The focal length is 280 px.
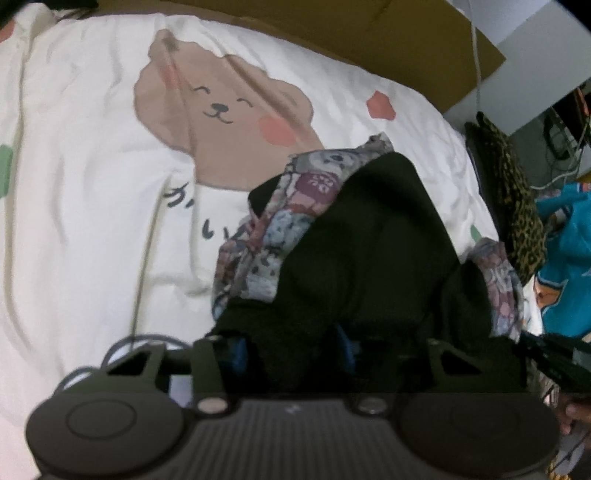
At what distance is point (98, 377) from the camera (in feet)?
0.209

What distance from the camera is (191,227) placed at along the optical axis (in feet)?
0.547

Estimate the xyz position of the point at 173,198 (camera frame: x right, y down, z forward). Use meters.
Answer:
(-0.079, -0.041, 0.165)

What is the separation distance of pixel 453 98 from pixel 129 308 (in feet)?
2.008

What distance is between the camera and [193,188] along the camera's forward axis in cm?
17.4

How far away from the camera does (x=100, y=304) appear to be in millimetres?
127

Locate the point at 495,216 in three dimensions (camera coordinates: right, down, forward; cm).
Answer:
(33.4, -7.4, 35.6)

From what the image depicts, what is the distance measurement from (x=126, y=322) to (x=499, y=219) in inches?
19.41

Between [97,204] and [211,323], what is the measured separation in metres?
0.108

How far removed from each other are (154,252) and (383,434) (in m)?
0.152

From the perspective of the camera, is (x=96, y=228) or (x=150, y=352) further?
(x=96, y=228)

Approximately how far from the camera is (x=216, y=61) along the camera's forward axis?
0.223m

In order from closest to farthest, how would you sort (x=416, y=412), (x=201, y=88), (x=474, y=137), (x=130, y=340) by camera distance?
1. (x=416, y=412)
2. (x=130, y=340)
3. (x=201, y=88)
4. (x=474, y=137)

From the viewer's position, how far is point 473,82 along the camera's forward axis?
354 mm

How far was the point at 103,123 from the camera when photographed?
155 millimetres

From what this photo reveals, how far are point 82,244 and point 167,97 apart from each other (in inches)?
5.54

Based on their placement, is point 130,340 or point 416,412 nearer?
point 416,412

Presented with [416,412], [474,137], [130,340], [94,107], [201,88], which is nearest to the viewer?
[416,412]

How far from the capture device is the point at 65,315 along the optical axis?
0.114 metres

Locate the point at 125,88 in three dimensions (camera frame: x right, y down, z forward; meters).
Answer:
(-0.145, -0.149, 0.169)

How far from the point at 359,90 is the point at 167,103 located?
0.885ft

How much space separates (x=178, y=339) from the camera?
144 millimetres
